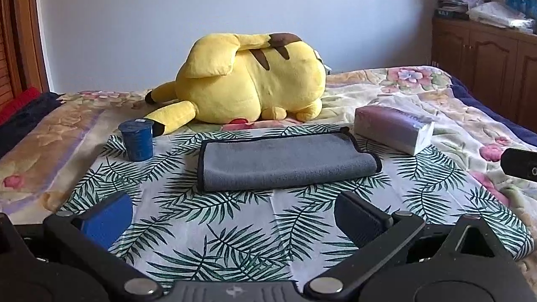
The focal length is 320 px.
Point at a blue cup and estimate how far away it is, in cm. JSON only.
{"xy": [136, 140], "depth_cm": 54.4}
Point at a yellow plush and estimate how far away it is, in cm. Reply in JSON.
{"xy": [249, 85], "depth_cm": 75.1}
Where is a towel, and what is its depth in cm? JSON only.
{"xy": [285, 162], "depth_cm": 50.8}
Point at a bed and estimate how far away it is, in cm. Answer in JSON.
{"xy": [456, 99], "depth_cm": 83.9}
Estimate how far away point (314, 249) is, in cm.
33.2
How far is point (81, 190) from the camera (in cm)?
46.1
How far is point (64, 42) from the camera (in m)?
1.680
